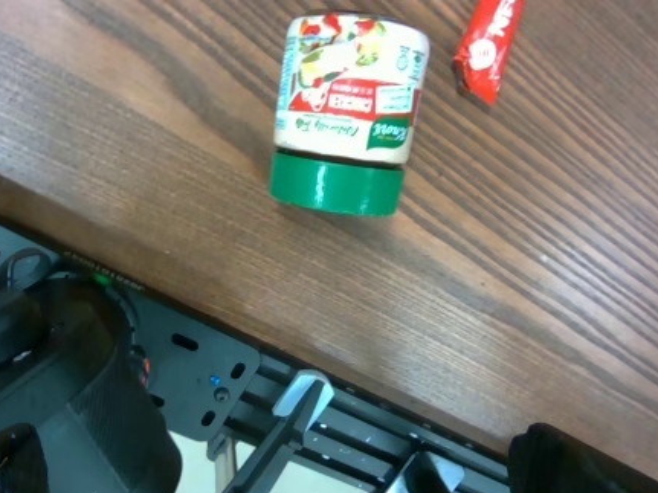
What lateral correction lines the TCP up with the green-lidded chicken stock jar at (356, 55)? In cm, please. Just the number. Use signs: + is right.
3.0
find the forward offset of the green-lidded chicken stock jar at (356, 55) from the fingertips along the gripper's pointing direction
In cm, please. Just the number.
15.6
